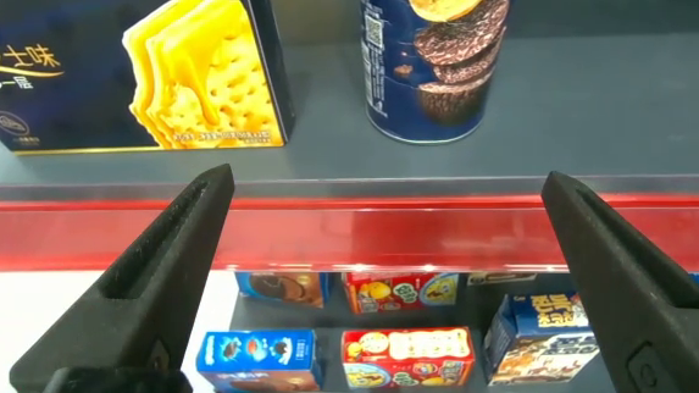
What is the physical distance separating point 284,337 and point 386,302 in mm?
147

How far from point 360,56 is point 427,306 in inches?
15.21

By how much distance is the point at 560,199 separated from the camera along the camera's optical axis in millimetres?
114

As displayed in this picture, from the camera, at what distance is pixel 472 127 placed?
0.206 m

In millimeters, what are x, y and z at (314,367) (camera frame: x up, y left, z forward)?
(-198, 41, 456)

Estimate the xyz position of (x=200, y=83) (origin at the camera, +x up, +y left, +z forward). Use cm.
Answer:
(5.2, 6.8, 18.5)

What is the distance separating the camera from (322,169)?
0.200 meters

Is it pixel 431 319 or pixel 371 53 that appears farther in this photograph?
pixel 431 319

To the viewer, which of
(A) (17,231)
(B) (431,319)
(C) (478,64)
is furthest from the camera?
(B) (431,319)

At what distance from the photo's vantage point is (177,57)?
17.5cm

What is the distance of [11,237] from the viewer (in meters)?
0.214

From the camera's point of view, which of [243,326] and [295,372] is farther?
[243,326]

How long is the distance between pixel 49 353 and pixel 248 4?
0.467 ft

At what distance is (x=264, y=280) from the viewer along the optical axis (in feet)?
1.806

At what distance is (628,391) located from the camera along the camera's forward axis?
0.268ft

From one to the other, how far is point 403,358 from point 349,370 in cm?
6.4

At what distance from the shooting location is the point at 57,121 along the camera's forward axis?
204mm

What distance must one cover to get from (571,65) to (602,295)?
197mm

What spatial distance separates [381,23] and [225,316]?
1.654 ft

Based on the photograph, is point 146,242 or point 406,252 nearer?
point 146,242

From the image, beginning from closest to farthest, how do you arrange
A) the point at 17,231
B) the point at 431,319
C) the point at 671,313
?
the point at 671,313 → the point at 17,231 → the point at 431,319

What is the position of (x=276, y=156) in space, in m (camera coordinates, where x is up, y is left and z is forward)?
(0.020, 0.038, 0.208)

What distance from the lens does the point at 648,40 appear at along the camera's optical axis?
0.255m
